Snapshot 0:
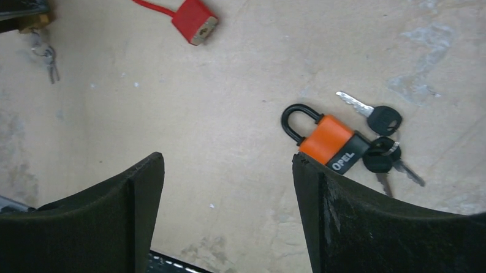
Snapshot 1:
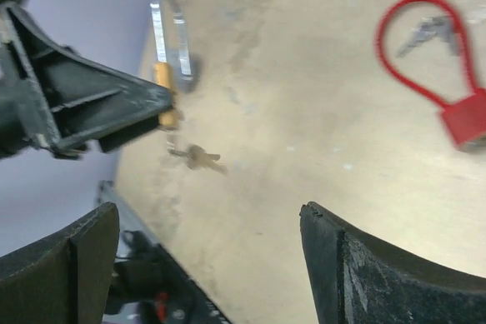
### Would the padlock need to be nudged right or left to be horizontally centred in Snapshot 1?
left

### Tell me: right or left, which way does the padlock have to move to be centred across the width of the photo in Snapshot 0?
left

